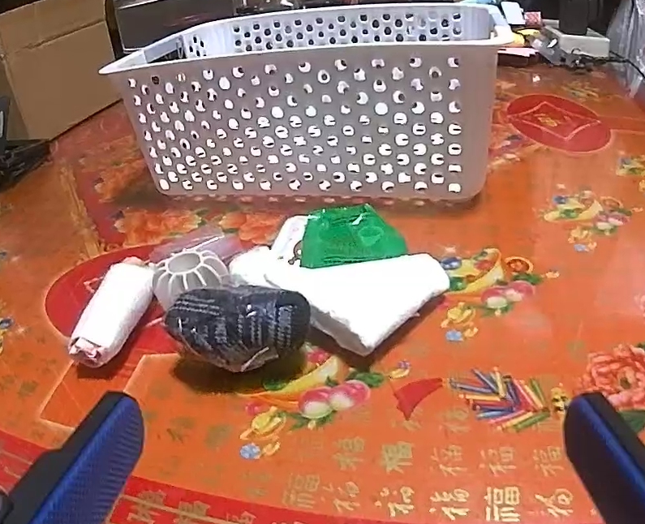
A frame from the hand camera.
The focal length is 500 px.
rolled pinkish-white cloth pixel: x=112, y=312
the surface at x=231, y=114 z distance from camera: 32.7 centimetres
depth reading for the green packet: 30.8 centimetres
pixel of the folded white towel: x=360, y=292
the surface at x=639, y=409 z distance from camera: 19.1 centimetres
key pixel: not visible
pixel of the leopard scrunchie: no leopard scrunchie in this image
